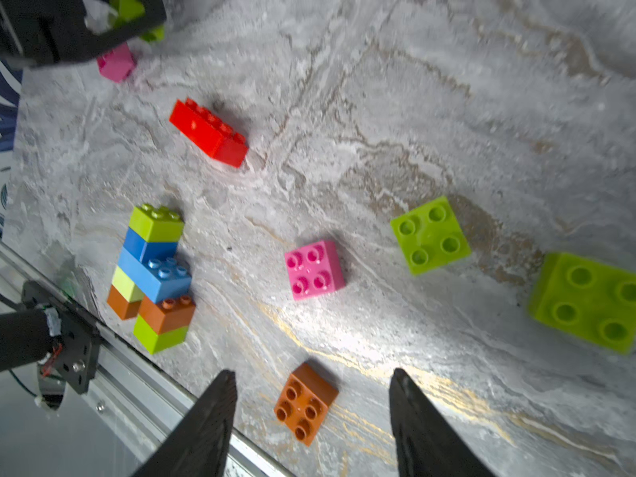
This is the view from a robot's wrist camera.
**In the wrist camera image, which vertical direction is the lime brick @ column 156, row 342 from the magenta brick @ column 313, row 265? Reply with down or up.**
down

**Which side of the green brick @ column 591, row 299 are the jaws on in the picture, left or right?**
left

**Answer right or left: where is the magenta brick @ column 313, row 265 relative to the lime brick @ column 156, row 342 in the photo?**
right

**Does moving the magenta brick @ column 313, row 265 to where the green brick @ column 591, row 299 is mean moving it farther from the camera or closer to the camera?**
closer

